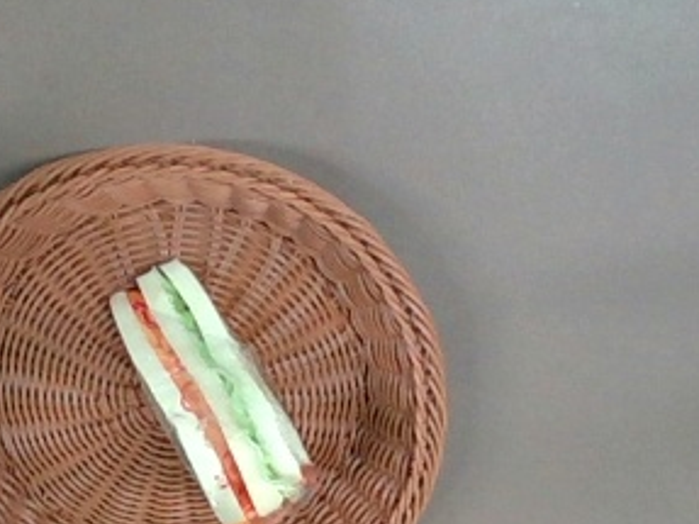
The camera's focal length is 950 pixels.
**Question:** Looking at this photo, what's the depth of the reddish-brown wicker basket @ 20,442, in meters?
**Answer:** 0.525 m

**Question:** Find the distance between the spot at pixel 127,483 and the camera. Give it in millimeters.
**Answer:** 537 mm

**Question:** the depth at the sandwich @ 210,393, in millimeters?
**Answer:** 451 mm

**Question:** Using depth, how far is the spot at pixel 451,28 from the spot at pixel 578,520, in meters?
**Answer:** 0.307 m

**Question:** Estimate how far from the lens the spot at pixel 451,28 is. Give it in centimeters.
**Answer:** 51.1 cm

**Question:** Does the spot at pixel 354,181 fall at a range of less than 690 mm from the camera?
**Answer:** Yep

